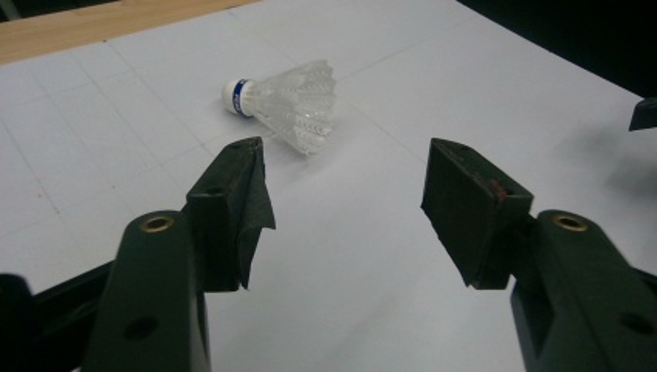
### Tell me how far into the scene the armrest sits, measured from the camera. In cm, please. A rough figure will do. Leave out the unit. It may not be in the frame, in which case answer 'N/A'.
N/A

